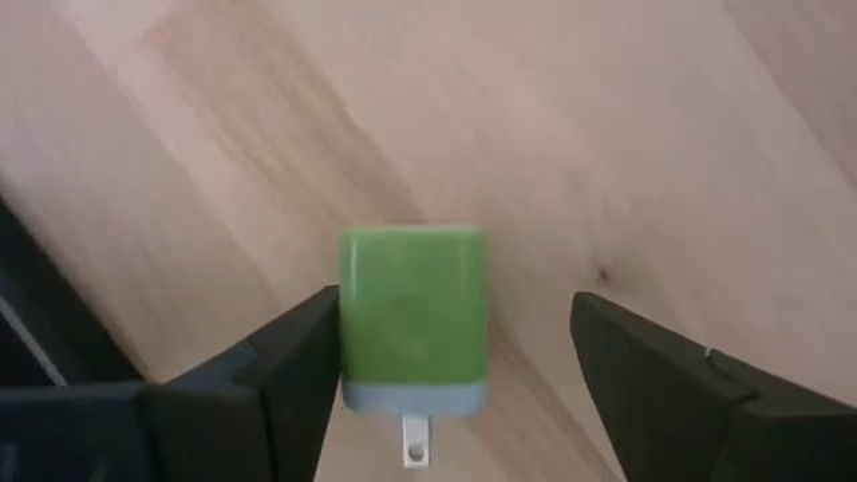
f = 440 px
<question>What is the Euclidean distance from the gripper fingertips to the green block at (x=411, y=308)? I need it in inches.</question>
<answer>1.2</answer>
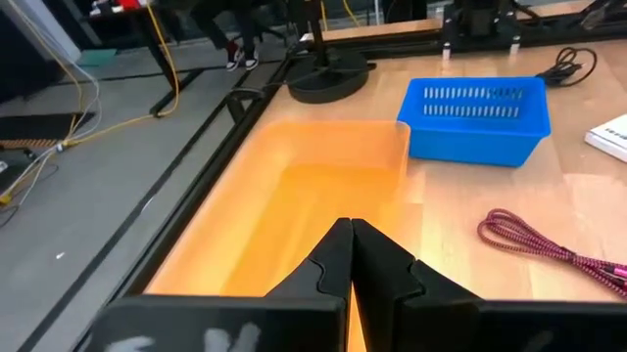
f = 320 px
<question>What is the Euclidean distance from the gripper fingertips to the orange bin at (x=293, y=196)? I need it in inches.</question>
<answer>11.7</answer>
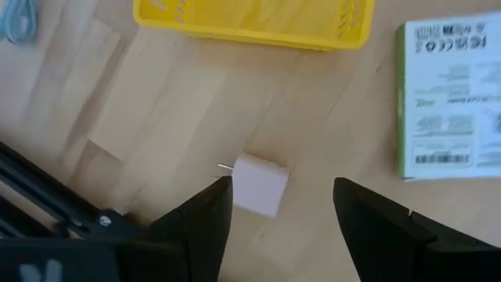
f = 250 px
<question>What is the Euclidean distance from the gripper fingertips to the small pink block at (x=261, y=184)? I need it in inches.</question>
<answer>3.8</answer>
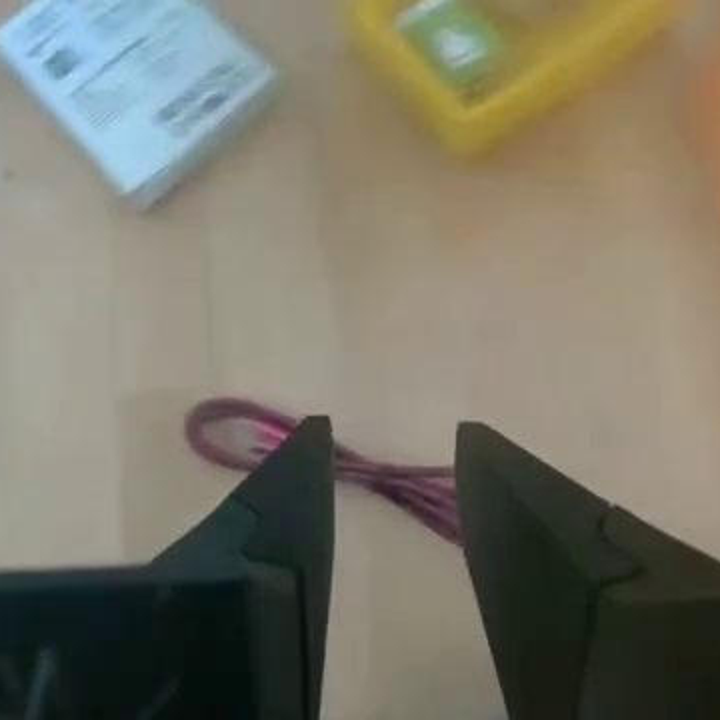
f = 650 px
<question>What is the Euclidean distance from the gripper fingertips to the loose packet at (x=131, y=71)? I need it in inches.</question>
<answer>10.0</answer>
